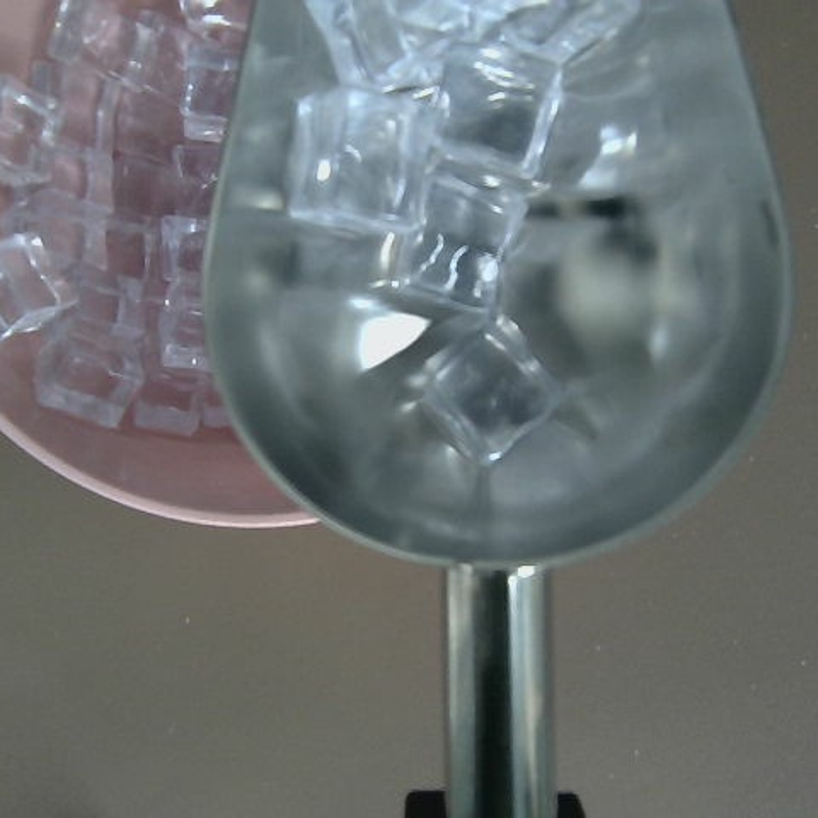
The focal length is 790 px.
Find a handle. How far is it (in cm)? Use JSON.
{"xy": [496, 609], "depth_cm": 10.8}
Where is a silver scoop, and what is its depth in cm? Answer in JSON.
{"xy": [639, 311], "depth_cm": 12.9}
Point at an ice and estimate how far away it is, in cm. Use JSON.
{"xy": [11, 123], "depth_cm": 24.3}
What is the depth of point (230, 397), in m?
0.125
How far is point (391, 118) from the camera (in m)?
0.136
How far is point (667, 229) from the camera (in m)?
0.131
